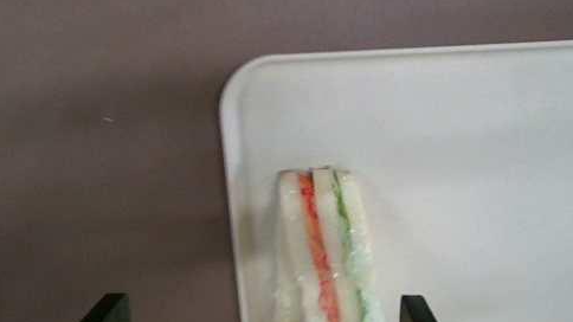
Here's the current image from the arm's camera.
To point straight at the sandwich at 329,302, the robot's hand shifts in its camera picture down.
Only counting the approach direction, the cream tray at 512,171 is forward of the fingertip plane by 150 mm.
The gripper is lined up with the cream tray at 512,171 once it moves 155 mm right and 16 mm up.
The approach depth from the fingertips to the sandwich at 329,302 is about 79 mm.
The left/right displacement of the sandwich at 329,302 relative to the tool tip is 27 mm right.
